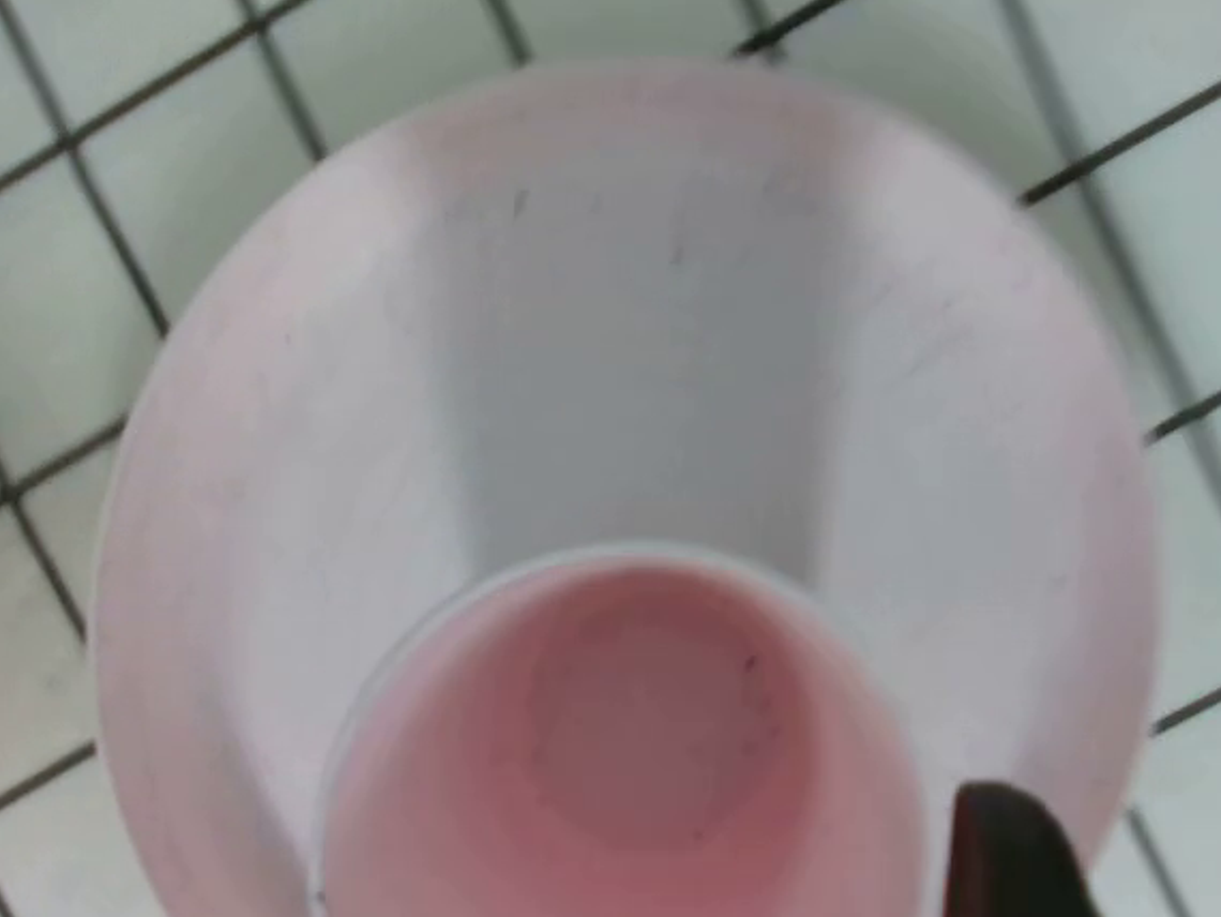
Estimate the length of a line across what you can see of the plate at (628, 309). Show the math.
Real span ≈ 21.4 cm
Opposite edges: (96, 610), (1124, 397)
Apparent span = √((1124 − 96)² + (610 − 397)²) = 1050 px
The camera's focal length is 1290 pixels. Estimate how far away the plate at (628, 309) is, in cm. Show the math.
Depth = focal length × real span ÷ apparent span = 1290 × 21.4 ÷ 1050 = 26.3 cm
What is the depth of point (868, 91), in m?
0.264
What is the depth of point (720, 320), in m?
0.271
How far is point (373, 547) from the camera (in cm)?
28.0
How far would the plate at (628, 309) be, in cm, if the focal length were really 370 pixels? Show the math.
Depth = focal length × real span ÷ apparent span = 370 × 21.4 ÷ 1050 = 7.5 cm
